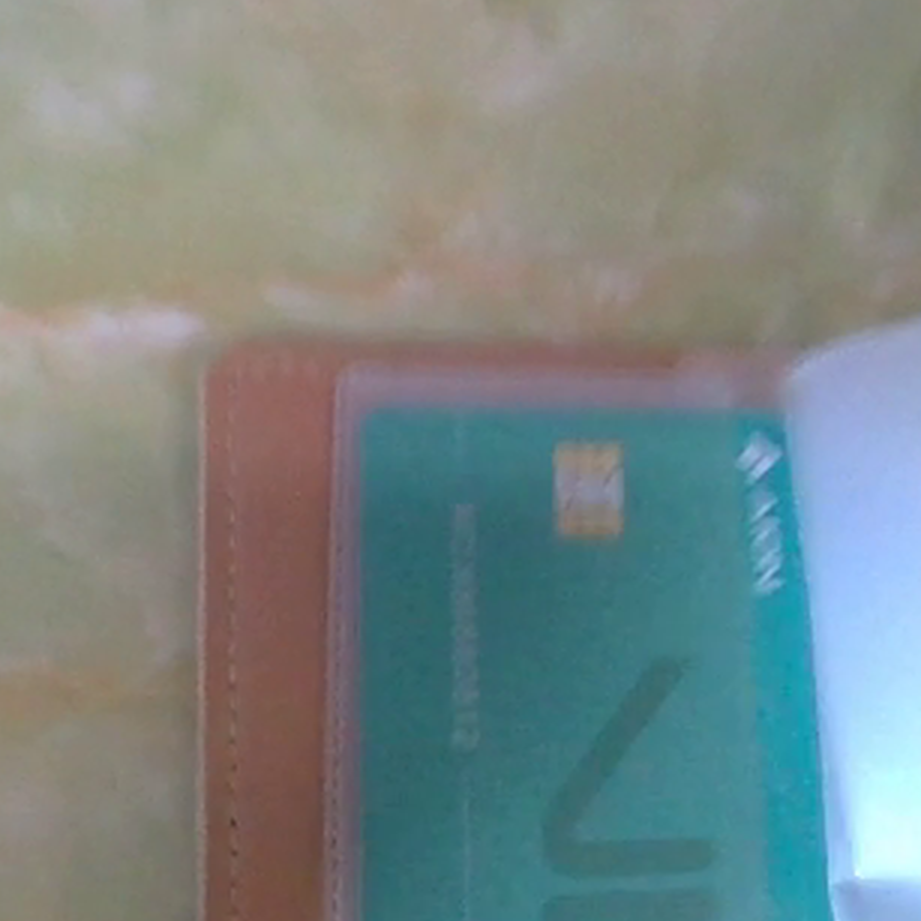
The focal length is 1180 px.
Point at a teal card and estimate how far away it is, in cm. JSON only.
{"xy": [541, 799], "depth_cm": 13.8}
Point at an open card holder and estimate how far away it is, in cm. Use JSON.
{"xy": [256, 739], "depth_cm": 13.6}
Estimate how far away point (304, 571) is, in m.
0.141
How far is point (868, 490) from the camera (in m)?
0.148
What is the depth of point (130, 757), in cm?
13.3
